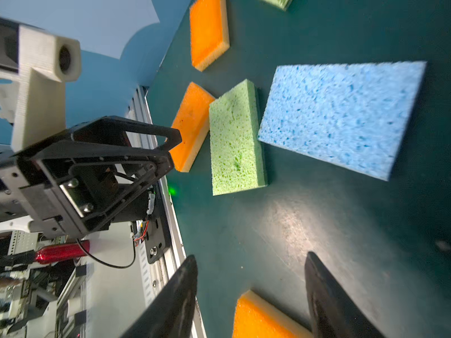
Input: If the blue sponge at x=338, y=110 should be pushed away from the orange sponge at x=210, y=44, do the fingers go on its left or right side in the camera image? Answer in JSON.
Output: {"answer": "left"}
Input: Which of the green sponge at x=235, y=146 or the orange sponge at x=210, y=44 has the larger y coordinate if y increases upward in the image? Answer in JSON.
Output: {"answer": "the orange sponge"}
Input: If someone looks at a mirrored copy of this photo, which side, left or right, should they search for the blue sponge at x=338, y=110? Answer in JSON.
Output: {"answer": "left"}
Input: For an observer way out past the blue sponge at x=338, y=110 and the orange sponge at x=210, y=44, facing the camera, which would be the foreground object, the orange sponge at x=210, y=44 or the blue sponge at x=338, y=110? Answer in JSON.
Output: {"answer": "the orange sponge"}
